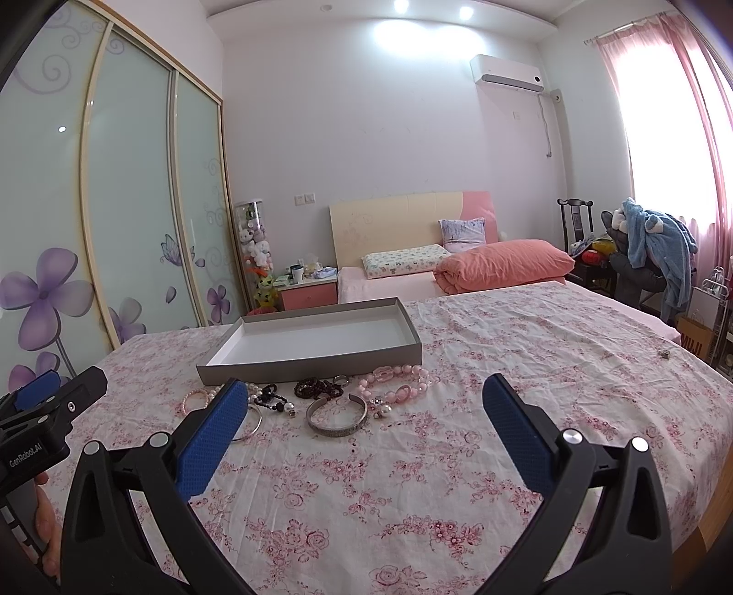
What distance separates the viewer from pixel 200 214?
1.729 meters

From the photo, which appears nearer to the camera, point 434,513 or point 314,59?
point 434,513

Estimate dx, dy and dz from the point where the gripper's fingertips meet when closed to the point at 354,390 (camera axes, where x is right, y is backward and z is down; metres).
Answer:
(-0.015, -0.208, 0.078)

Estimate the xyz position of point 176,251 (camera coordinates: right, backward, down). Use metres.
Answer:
(-1.152, -1.427, -0.281)

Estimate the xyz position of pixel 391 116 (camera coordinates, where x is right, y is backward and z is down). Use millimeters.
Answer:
(228, -2153, -1623)

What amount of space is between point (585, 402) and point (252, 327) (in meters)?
0.579

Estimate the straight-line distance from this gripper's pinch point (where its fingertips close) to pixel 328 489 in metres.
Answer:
0.145

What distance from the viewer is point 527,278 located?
1.240 meters

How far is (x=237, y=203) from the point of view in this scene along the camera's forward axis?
225.6cm

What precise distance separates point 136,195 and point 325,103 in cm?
179.6

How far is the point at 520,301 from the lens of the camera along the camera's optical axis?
1.754ft

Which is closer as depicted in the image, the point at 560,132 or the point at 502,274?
the point at 502,274

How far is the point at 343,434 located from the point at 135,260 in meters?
1.389

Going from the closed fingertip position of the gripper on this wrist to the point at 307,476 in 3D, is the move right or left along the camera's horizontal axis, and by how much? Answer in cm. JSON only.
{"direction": "left", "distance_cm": 5.3}

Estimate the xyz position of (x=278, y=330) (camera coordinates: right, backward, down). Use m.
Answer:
(-0.175, -0.545, 0.067)

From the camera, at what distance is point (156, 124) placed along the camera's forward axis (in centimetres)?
110.0

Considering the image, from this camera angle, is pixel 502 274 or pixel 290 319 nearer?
pixel 290 319

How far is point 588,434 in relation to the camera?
18.4 cm

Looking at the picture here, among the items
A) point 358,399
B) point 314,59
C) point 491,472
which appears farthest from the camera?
point 314,59

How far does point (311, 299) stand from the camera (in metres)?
2.175

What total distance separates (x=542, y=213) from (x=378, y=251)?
72.67 inches

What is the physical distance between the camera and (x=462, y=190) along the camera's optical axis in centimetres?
238.9

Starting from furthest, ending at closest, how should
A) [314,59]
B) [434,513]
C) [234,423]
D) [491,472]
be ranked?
1. [314,59]
2. [491,472]
3. [434,513]
4. [234,423]

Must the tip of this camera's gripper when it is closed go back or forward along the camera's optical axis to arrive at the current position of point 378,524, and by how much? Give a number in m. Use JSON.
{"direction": "forward", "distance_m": 0.029}

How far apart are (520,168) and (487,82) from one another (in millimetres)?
978

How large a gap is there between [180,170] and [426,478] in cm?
200.6

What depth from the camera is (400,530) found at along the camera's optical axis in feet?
0.494
